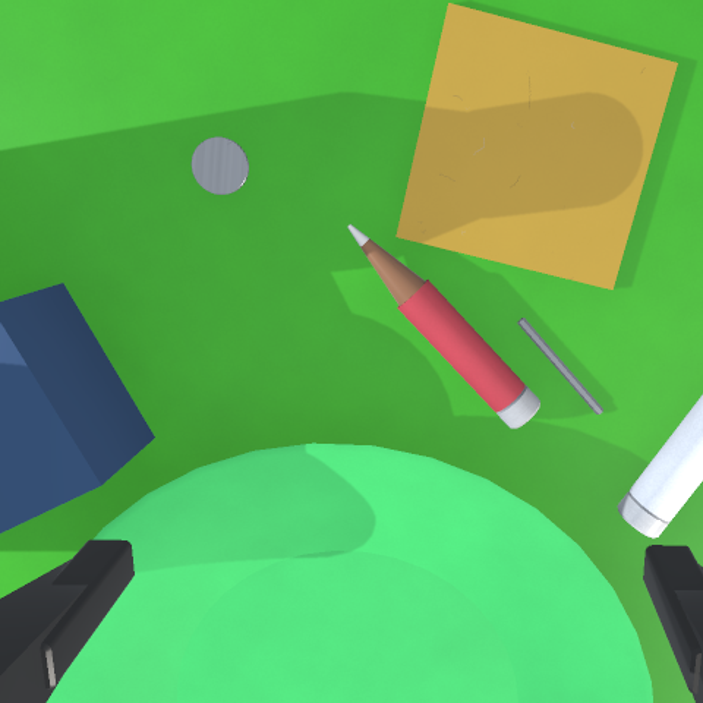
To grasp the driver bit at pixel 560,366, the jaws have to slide right.
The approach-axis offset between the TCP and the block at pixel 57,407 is 12.7 cm.
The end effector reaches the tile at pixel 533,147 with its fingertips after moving 3.8 cm right, 6.3 cm up and 17.1 cm forward.
